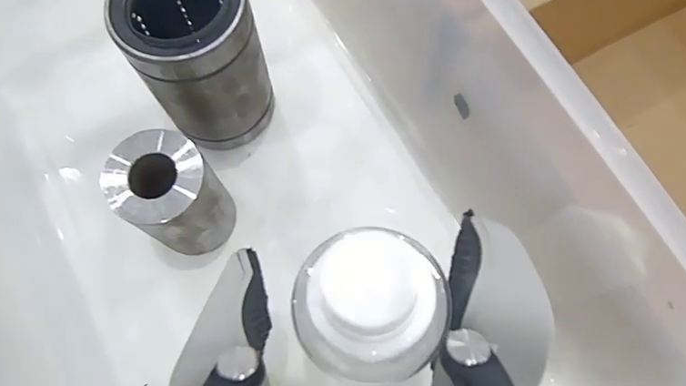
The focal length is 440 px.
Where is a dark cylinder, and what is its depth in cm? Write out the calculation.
Location: (179, 17)
Endpoints: (147, 84), (250, 8)
Apparent size = sqrt((250 - 147)**2 + (84 - 8)**2) = 128 px
True size ~ 4.8 cm
Distance = focal length * true size / apparent size = 440 * 4.8 / 128 = 16.5 cm
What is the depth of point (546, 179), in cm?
14.2
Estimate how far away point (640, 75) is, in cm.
22.8
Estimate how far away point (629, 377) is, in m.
0.151
